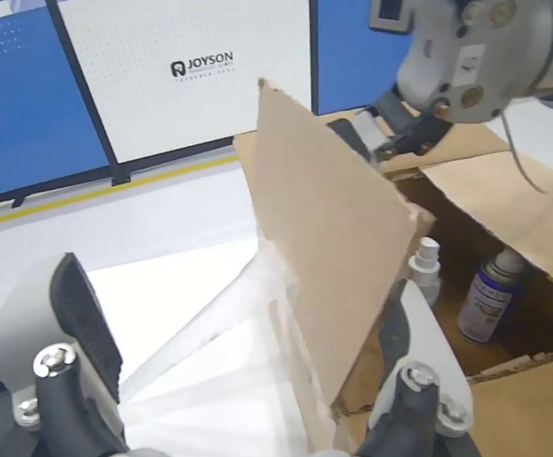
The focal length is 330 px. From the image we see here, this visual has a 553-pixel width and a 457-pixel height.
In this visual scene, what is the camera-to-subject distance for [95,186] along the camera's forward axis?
2173 mm

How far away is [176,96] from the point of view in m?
2.117

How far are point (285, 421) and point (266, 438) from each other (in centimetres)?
2.5

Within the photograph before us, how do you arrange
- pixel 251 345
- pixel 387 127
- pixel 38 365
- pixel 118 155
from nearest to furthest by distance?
pixel 38 365 → pixel 387 127 → pixel 251 345 → pixel 118 155

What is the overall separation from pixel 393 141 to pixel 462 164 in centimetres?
23.1

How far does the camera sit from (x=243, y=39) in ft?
6.898

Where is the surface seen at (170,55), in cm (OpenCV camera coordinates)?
(-63.9, -104.6, 199.5)

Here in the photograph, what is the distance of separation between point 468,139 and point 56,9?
2.169m

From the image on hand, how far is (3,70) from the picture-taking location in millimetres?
1684

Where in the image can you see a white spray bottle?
[422,259]

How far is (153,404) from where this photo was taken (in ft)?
1.079

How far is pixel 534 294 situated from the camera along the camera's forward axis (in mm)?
361

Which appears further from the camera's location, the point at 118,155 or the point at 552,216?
the point at 118,155

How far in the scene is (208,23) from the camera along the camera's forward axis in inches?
78.18

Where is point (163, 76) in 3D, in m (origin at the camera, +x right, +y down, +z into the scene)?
(-0.700, -0.945, 2.032)

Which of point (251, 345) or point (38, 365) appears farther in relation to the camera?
point (251, 345)

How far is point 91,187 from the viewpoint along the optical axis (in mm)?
2166

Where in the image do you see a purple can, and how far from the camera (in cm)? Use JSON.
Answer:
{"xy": [494, 300], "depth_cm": 33.1}

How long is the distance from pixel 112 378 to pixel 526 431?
0.611 feet
